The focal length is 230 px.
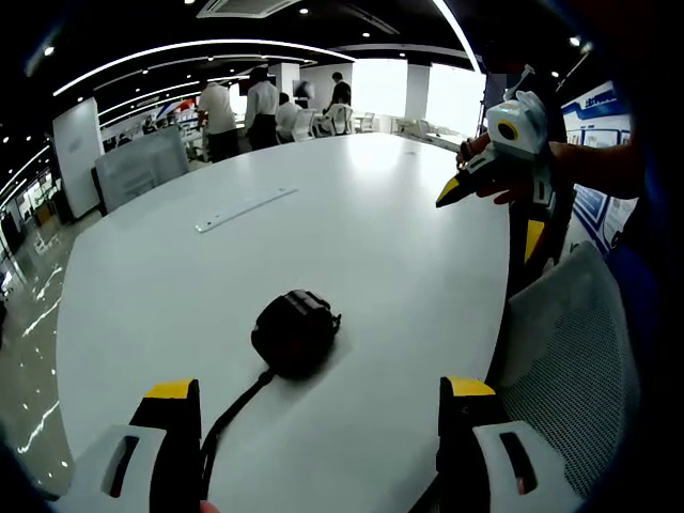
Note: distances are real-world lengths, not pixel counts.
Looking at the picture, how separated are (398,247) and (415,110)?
502.3 centimetres

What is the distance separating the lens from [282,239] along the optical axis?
1.354ft

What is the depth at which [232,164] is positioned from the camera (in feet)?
2.666

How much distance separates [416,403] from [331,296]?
0.181m

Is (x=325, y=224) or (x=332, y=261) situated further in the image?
(x=325, y=224)

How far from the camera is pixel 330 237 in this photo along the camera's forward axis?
420mm

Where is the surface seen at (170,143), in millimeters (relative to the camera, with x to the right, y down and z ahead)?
(-743, -585, 728)

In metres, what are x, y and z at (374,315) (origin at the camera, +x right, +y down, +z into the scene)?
(0.057, 0.060, 0.293)

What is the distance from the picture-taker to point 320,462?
0.531 feet

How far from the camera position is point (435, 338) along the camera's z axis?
0.266 metres

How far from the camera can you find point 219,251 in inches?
15.23

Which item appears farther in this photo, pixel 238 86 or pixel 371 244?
pixel 238 86

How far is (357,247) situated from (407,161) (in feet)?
2.285

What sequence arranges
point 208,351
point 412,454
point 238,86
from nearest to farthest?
point 412,454, point 208,351, point 238,86

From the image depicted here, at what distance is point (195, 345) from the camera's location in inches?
9.74

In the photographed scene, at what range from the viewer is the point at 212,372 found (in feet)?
0.736

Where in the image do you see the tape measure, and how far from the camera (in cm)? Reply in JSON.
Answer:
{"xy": [296, 332], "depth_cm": 20.2}

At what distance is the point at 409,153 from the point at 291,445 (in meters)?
1.226
